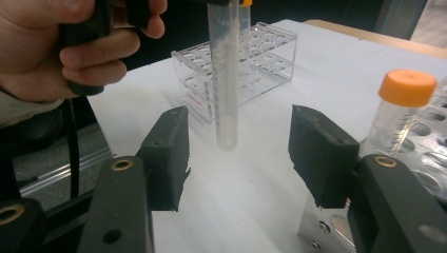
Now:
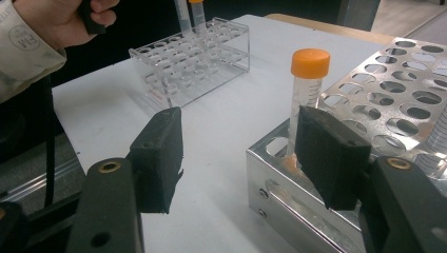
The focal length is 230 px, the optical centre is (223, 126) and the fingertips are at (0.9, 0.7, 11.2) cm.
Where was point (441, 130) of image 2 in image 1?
out of view
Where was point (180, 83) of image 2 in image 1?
[222, 90]
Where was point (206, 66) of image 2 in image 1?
[248, 74]
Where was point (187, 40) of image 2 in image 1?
[231, 45]
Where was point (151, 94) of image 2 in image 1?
[188, 98]
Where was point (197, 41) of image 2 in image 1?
[242, 47]
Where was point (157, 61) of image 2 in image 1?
[201, 66]
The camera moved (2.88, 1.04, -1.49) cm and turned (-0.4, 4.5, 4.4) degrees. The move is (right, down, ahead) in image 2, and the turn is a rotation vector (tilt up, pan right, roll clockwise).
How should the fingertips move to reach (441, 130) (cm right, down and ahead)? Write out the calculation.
Same point in image 1: out of view, so can't triangulate
Estimated depth ≈ 13.2 cm
Right of the camera ≈ 12.7 cm
Down from the camera ≈ 0.3 cm
Offset = (right, down, depth) - fingertips = (12.7, 0.3, 13.2) - (0.9, 0.7, 11.2) = (11.8, -0.4, 2.0) cm
Between the fingers? no
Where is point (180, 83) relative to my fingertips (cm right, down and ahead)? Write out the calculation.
Same point in image 1: (222, 90)
Lens distortion: small
Corrected for the turn = (222, 90) rotated by (0.4, -4.5, -4.4) degrees = (201, 89)
Shift in x = 201 - 180 = 21 px
Pixels from centre = 201 - 223 = -22 px
Depth = (focal length * move right - pixels from centre * move ahead) / shift = (230 * 2.88 - (-22) * (-1.49)) / 21 = (662.4 - 32.78) / 21 = 629.62 / 21 = 30.0 cm
Right of the camera = (x - centre x) * depth / focal length = (180 - 223) * 30.0 / 230 = -5.6 cm
Down from the camera = (y - centre y) * depth / focal length = (83 - 126) * 30.0 / 230 = -5.6 cm
Offset = (right, down, depth) - fingertips = (-5.6, -5.6, 30.0) - (0.9, 0.7, 11.2) = (-6.5, -6.3, 18.8) cm
Between the fingers? no
